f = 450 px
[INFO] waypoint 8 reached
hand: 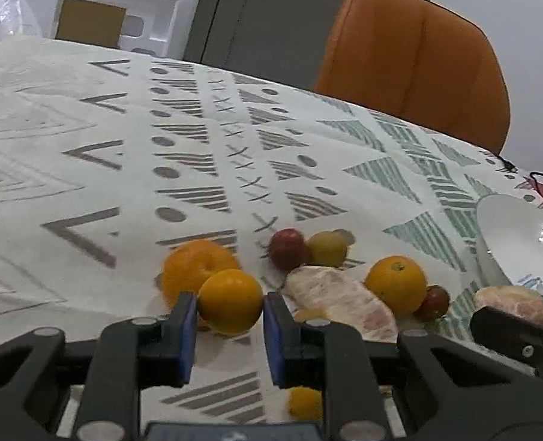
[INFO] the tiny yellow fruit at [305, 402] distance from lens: 7.6 inches
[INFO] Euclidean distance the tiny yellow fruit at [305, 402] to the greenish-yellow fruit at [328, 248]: 4.2 inches
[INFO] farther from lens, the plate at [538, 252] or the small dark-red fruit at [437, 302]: The plate
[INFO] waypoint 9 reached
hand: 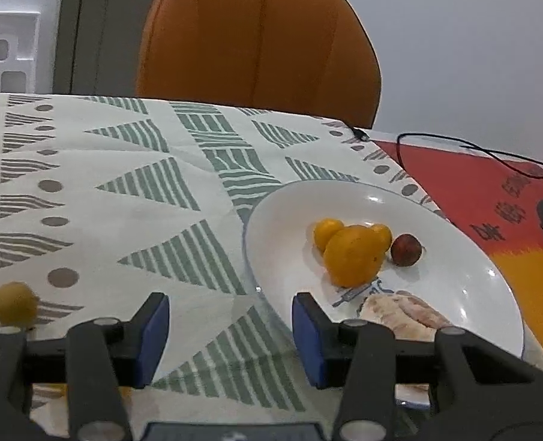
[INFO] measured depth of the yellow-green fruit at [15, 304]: 7.7 inches
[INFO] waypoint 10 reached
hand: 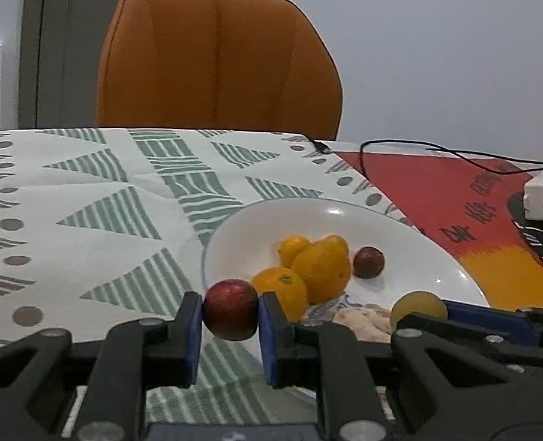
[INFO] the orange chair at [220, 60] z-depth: 30.2 inches
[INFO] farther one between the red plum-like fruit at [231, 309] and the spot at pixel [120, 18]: The spot at pixel [120, 18]
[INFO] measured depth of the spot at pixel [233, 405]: 8.9 inches
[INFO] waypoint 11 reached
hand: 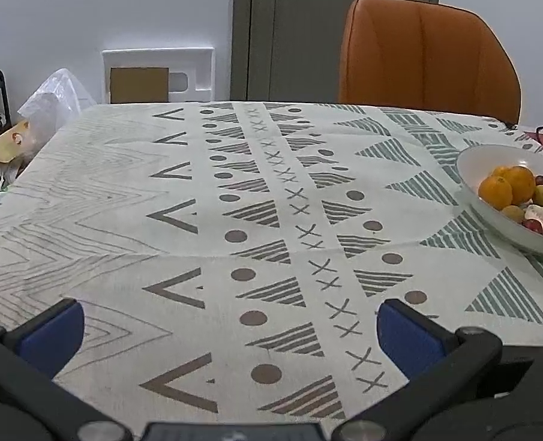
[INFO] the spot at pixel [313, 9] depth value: 66.0 inches
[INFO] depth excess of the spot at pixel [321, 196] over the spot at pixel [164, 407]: 7.8 inches
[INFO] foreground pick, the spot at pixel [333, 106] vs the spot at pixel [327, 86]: The spot at pixel [333, 106]
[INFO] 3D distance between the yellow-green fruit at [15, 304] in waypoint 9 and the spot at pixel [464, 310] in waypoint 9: 11.7 inches
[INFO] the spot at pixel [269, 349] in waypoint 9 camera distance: 9.8 inches
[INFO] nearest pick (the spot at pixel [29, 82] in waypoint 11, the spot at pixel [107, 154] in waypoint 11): The spot at pixel [107, 154] in waypoint 11
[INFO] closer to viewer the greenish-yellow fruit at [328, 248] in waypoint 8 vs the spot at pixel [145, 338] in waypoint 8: The spot at pixel [145, 338] in waypoint 8
